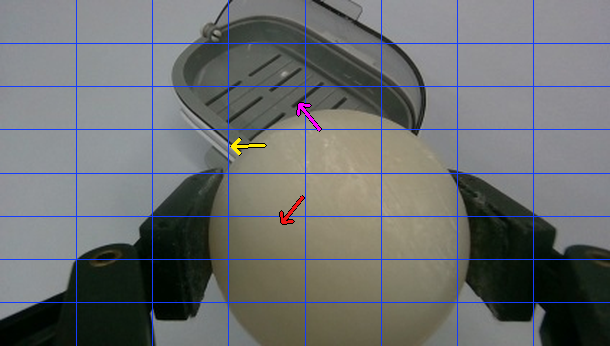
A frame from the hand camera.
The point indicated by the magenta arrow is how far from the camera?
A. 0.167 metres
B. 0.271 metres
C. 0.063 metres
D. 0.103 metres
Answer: A.
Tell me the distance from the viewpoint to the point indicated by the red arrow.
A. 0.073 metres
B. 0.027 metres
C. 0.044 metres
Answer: A.
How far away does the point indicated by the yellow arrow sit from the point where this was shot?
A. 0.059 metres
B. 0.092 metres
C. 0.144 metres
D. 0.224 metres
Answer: C.
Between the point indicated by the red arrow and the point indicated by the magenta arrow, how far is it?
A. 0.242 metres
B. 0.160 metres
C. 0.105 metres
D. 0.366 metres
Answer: C.
